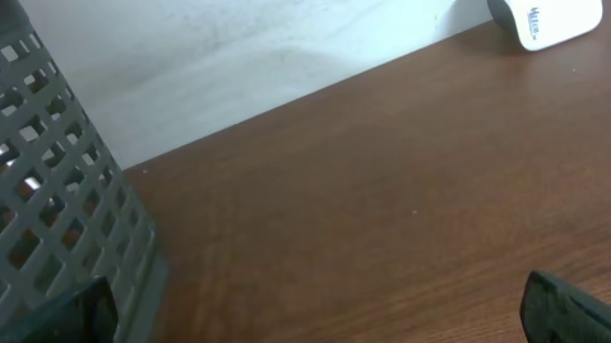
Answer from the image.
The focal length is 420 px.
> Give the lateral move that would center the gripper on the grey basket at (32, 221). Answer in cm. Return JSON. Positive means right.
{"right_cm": -18.1}
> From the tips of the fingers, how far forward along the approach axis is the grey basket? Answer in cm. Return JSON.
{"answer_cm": 14.0}
